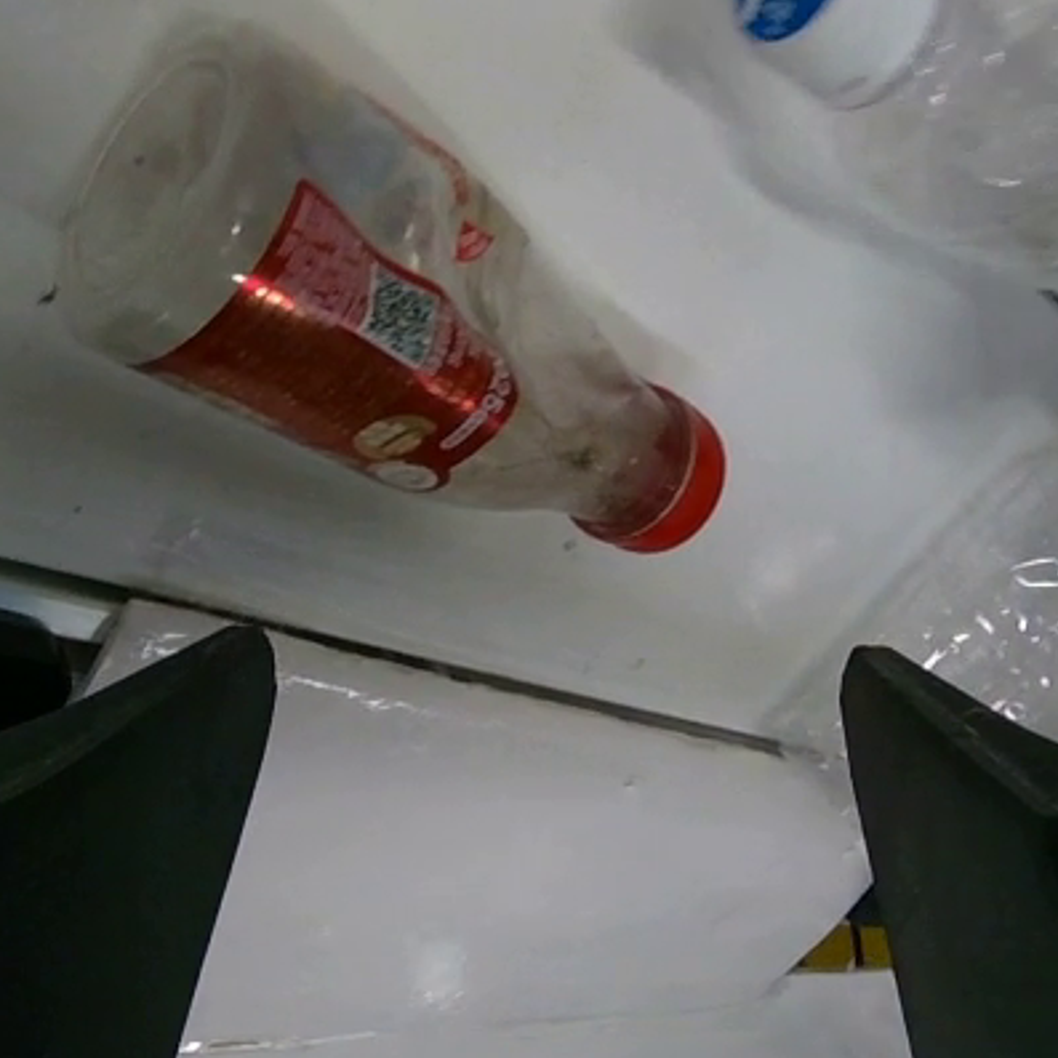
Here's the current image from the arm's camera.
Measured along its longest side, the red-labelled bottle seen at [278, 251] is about 14.6 centimetres.
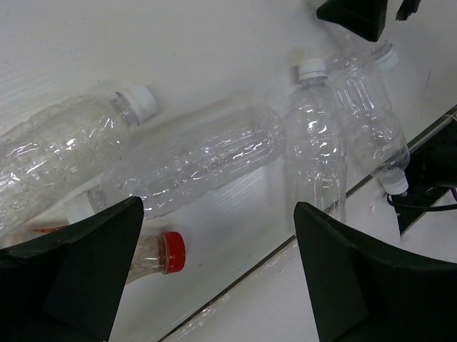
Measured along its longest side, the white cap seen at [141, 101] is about 3.1 centimetres.
